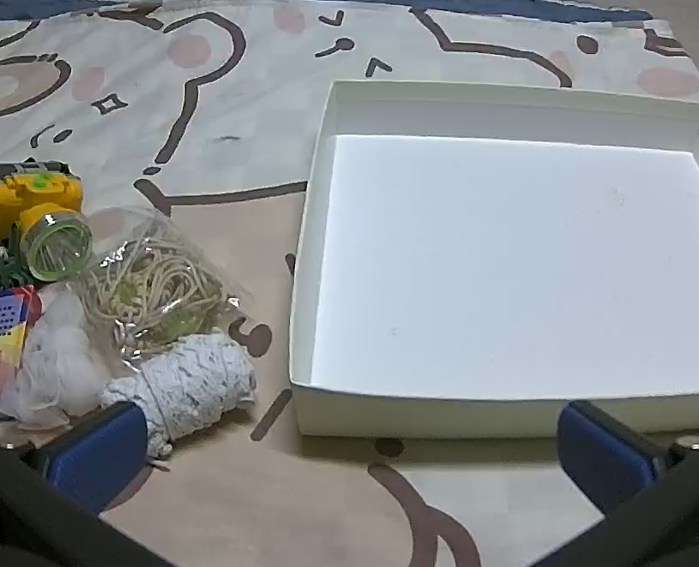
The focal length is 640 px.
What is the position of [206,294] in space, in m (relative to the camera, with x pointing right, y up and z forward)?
(-0.082, -0.007, 0.358)

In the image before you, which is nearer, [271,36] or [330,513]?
[330,513]

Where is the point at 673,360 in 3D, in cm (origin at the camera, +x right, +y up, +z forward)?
(18.8, -4.7, 33.4)

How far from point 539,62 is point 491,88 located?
139 mm

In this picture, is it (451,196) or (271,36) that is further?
(271,36)

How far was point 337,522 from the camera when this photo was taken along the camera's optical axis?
0.27 m

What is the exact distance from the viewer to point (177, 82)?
0.54 m

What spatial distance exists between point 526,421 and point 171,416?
0.16 meters

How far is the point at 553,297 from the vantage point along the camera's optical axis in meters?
0.37

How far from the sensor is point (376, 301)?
37.3 centimetres

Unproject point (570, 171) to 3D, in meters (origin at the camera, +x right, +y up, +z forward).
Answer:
(0.166, 0.083, 0.452)

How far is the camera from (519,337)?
1.158ft

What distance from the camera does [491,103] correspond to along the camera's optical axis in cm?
45.9

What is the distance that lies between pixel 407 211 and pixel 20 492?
0.37 metres

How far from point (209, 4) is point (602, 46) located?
39.4 cm

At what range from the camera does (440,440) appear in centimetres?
29.6

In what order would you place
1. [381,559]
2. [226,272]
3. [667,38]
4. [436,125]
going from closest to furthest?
[381,559]
[226,272]
[436,125]
[667,38]

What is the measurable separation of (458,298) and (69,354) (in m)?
0.22

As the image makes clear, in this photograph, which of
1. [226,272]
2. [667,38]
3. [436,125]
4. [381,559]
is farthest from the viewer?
[667,38]

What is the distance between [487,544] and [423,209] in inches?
9.29

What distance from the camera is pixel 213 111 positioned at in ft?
1.68

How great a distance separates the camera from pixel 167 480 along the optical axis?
0.929ft

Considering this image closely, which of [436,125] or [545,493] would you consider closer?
[545,493]
